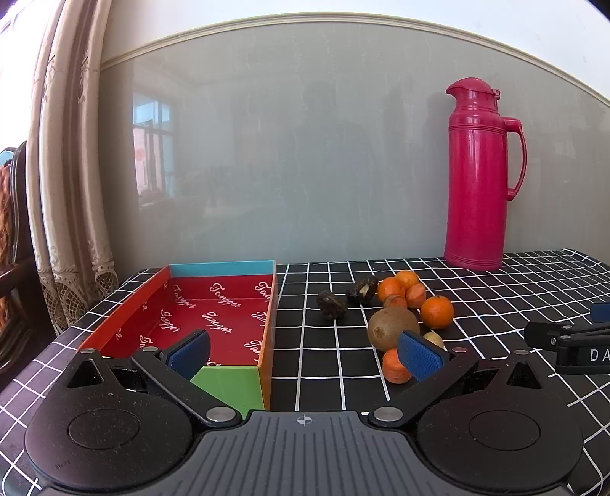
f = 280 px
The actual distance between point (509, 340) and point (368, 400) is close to 8 in.
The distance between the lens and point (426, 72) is 19 in.
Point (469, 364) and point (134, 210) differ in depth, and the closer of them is point (469, 364).
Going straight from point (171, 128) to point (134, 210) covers 8 in.
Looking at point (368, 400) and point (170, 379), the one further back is point (368, 400).
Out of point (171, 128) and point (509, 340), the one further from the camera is point (171, 128).
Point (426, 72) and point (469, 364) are 25 in apart.
